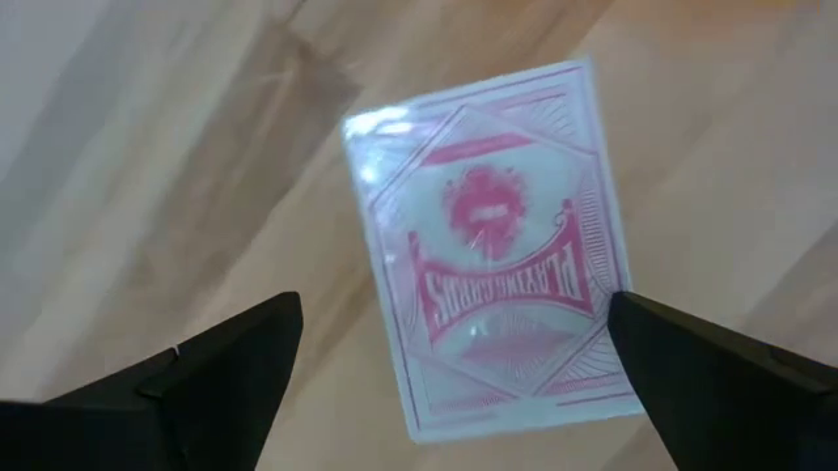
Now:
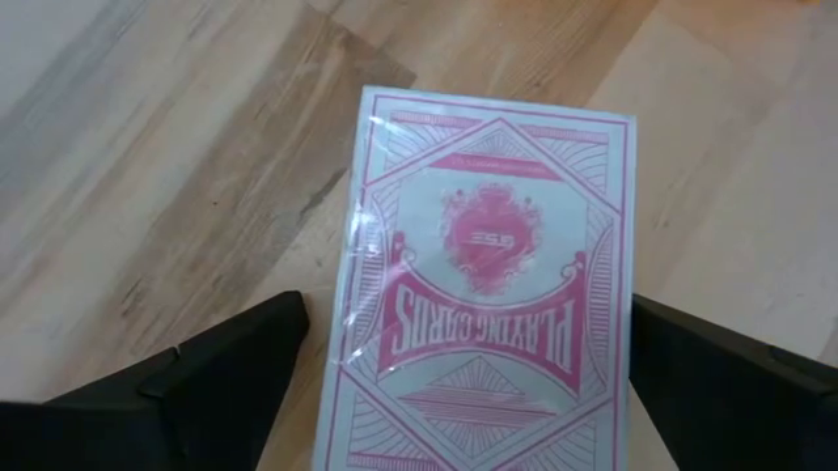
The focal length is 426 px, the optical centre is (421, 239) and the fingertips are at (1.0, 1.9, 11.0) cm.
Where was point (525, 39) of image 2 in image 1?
[478, 37]
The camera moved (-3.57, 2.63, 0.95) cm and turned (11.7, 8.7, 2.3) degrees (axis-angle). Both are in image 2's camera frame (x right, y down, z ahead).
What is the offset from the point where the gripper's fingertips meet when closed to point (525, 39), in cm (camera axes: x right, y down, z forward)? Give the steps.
Same point in image 1: (478, 37)
Lens distortion: small
Corrected for the turn = (478, 37) rotated by (-11.7, -8.7, -2.3) degrees = (405, 136)
Shift in x = 405 − 525 = -120 px
Pixels from centre = 405 − 421 = -16 px
Depth = (focal length × move right − pixels from centre × move ahead) / shift = (426 × (-3.57) − (-16) × 0.95) / (-120) = (-1520.82 − (-15.2)) / (-120) = -1505.62 / (-120) = 12.5 cm
Right of the camera = (x − centre x) × depth / focal length = (525 − 421) × 12.5 / 426 = 3.1 cm
Down from the camera = (y − centre y) × depth / focal length = (39 − 239) × 12.5 / 426 = -5.9 cm
Offset = (right, down, depth) − fingertips = (3.1, -5.9, 12.5) − (1.0, 1.9, 11.0) = (2.1, -7.8, 1.5) cm
Is that point where the fingertips would close? no
